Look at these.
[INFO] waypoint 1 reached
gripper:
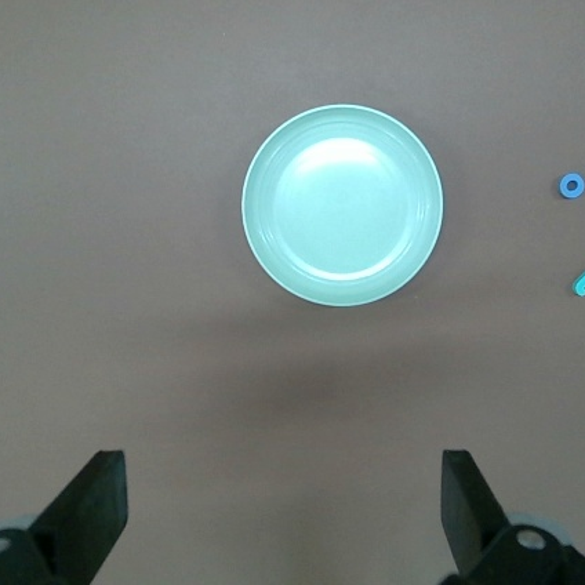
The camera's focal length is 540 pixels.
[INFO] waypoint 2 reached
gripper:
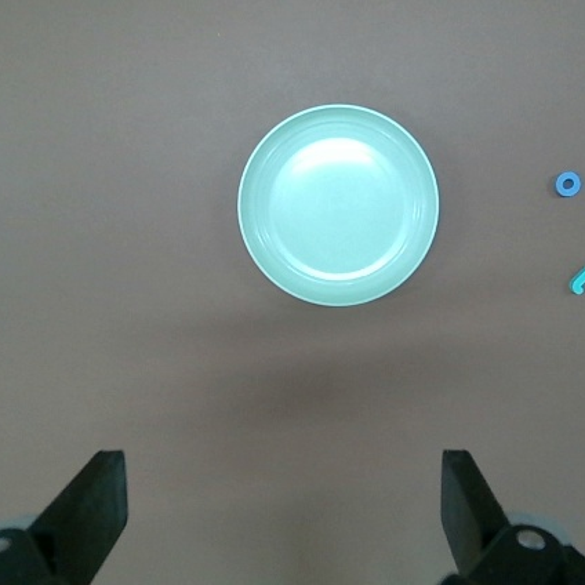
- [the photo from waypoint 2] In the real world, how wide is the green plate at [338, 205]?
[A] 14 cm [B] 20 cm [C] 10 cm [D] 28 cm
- B
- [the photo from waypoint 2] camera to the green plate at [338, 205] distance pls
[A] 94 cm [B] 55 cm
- B
